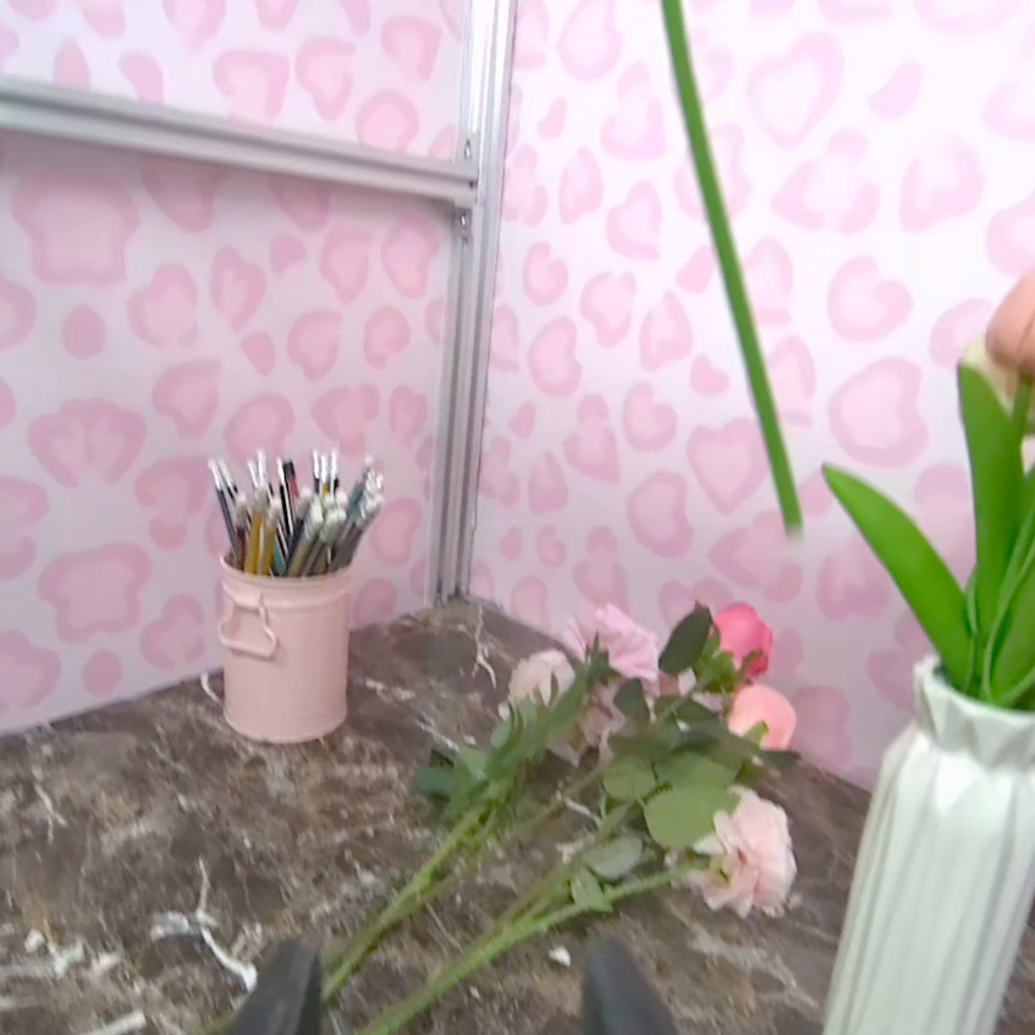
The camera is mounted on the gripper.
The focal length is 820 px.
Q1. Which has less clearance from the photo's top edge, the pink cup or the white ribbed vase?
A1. the pink cup

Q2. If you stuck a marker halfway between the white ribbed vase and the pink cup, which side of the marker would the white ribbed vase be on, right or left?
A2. right

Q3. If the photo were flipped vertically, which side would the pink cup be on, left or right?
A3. left

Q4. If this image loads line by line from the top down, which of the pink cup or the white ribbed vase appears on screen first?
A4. the pink cup

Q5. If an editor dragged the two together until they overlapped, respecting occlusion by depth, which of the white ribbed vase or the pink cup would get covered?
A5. the pink cup

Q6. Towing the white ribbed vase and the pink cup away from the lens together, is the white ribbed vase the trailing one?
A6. yes

